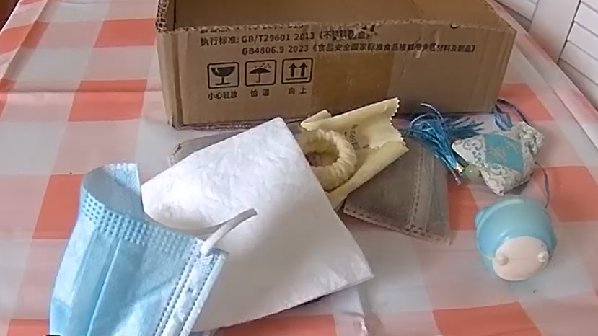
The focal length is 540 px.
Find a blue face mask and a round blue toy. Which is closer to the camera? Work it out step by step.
Blue face mask: at (132, 284), depth ≈ 21.1 cm
Round blue toy: at (513, 228), depth ≈ 26.2 cm
Comparison: 21.1 < 26.2
Closer to the camera: blue face mask
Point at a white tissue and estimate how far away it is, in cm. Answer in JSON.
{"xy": [292, 254], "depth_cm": 26.5}
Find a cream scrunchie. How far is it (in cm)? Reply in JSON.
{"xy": [328, 151], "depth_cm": 32.5}
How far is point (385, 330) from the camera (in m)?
0.260
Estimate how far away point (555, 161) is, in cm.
35.7
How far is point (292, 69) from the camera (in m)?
0.342
